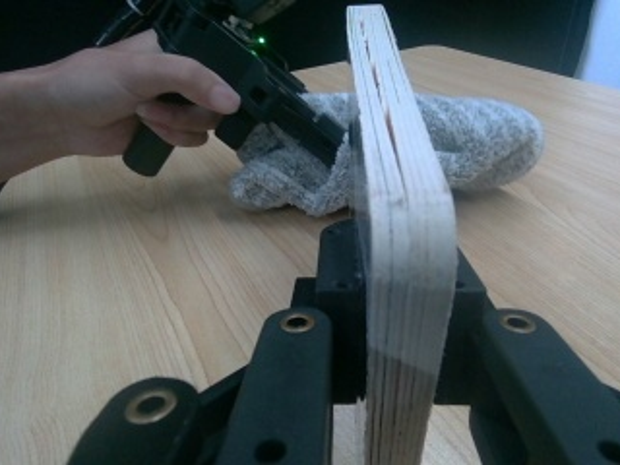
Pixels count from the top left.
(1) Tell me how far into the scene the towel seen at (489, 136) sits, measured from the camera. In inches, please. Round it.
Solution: 10 in
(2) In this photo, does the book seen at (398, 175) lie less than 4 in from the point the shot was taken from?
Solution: yes
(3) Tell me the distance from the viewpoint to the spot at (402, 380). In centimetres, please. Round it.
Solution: 6 cm
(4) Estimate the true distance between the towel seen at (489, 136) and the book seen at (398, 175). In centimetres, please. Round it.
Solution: 21 cm
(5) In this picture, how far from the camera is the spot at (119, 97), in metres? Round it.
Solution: 0.24 m
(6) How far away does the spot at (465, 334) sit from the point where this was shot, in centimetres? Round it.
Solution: 7 cm
